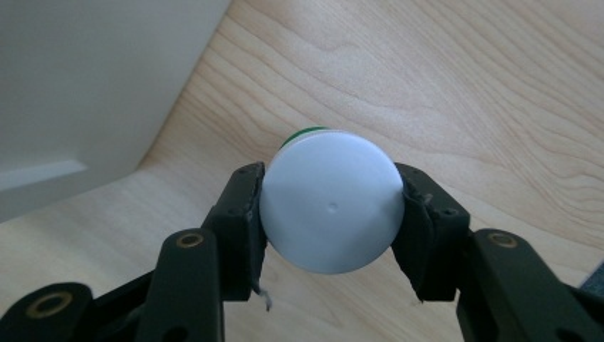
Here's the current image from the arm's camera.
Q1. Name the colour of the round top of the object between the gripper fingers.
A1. White

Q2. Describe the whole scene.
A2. Two black gripper fingers are closed around a round-topped container, seen from above, with a sliver of green showing behind its top. Below is a surface with a pale wood-grain pattern. A smooth, pale grey object with a rounded corner fills the upper left, and a bit of something dark blue shows at the right edge.

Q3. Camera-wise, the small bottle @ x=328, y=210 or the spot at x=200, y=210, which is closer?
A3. the small bottle @ x=328, y=210

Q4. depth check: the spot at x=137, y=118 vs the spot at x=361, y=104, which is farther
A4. the spot at x=361, y=104

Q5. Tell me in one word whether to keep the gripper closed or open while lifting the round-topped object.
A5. Closed

